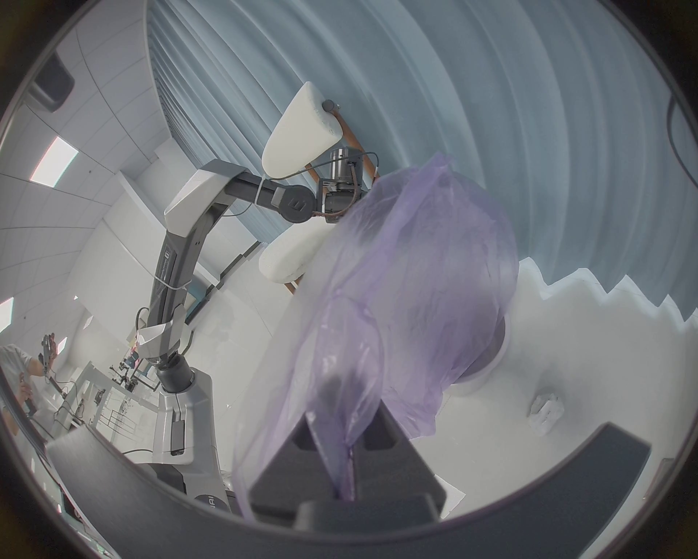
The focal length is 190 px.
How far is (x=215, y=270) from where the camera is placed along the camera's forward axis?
2.836 m

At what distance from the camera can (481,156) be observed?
33.9cm

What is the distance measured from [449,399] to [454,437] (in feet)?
0.350

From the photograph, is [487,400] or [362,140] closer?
[487,400]

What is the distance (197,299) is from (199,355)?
123.9 cm

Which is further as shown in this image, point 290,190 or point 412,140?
point 412,140

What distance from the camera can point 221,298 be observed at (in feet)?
7.887

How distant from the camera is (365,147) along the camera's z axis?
55.5 centimetres

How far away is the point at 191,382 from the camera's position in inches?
12.70

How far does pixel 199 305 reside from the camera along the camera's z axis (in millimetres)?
2525

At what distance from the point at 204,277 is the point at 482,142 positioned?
362.0 cm

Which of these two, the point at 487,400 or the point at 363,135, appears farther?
the point at 363,135

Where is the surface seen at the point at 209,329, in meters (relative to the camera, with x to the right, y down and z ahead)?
(-1.692, 0.594, 1.929)

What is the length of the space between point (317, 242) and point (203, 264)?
313.2 cm

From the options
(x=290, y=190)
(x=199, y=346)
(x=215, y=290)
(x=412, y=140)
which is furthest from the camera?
(x=215, y=290)

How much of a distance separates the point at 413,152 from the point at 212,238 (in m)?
3.286

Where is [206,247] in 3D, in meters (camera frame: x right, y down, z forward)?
(-2.354, -0.542, 2.619)

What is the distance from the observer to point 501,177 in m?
0.364

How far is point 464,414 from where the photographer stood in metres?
0.373

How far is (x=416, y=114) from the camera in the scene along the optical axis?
0.388 meters

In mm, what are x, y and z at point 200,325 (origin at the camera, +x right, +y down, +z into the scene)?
(-2089, 634, 2174)

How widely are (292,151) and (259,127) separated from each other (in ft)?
1.328

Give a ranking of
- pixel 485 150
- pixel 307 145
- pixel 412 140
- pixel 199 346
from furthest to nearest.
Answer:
pixel 199 346, pixel 307 145, pixel 412 140, pixel 485 150
